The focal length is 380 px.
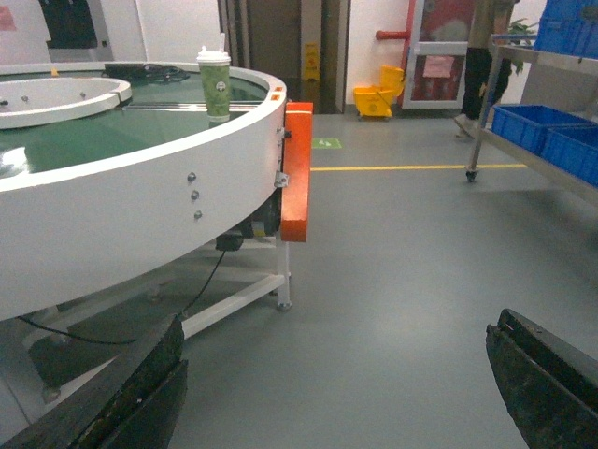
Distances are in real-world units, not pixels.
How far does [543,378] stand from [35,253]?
745mm

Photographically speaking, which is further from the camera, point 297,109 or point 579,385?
point 297,109

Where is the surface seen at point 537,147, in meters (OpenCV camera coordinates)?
(1.257, -0.479, 2.054)

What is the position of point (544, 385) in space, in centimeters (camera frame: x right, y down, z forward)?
(5.5, 3.5, 8.8)

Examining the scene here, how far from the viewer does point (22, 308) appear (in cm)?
64.9

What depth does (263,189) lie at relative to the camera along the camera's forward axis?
3.439 ft

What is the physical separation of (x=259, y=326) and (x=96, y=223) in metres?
0.915

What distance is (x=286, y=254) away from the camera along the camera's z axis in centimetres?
142.8

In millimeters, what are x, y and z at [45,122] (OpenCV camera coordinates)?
(-726, -313, 1042)

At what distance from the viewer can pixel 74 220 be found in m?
0.648

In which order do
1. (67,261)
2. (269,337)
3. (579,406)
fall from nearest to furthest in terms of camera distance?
(579,406), (67,261), (269,337)

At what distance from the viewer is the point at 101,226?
0.682 m

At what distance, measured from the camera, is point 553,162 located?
193.7cm

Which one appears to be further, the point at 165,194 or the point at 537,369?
the point at 165,194

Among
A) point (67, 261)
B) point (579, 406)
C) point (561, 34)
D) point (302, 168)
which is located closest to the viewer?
point (579, 406)

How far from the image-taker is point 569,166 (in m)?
1.840

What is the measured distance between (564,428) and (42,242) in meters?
0.744

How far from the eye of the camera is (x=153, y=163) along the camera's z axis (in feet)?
2.338

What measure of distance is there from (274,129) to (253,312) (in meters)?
0.803

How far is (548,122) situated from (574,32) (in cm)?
58.7

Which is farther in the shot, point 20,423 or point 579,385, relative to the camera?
point 20,423

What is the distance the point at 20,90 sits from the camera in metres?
1.426

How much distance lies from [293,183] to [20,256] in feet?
2.355
